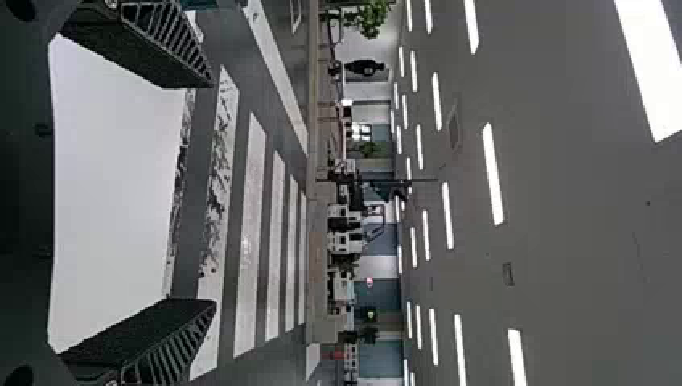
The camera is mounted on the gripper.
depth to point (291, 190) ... 536.6 centimeters
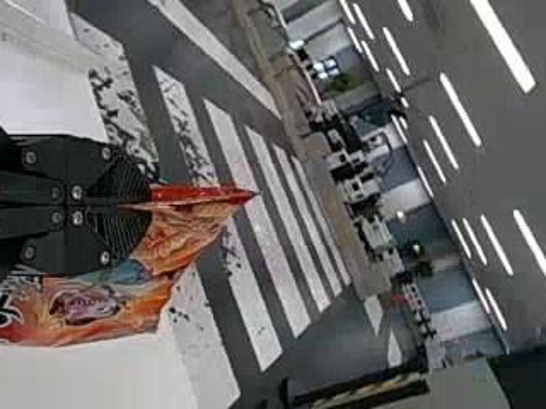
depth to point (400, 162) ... 1411.5 centimeters
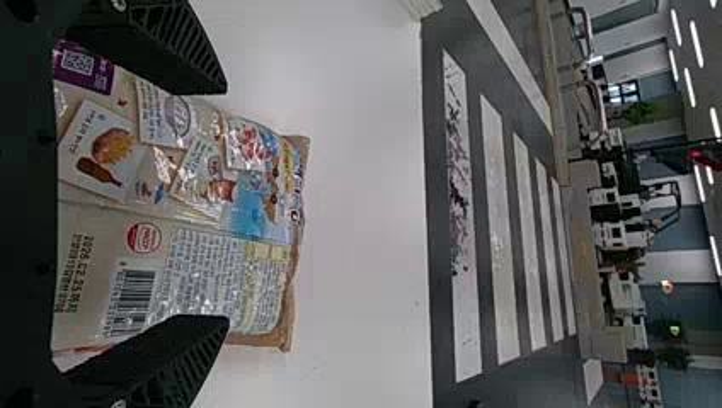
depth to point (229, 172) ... 23.1 centimeters
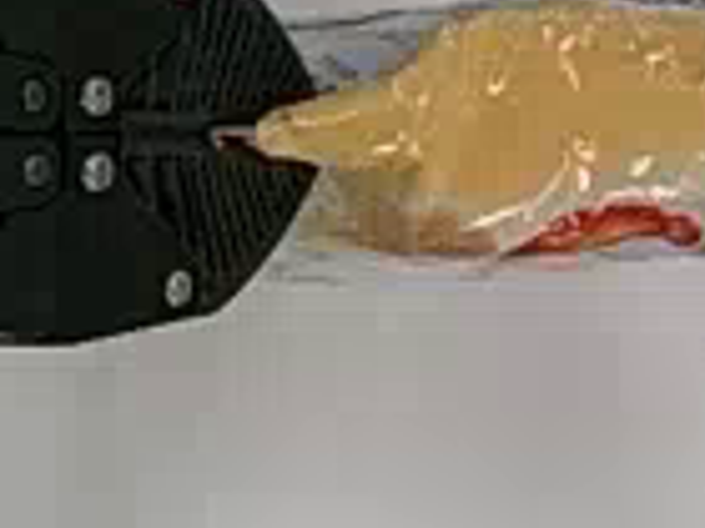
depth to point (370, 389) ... 46.3 centimeters
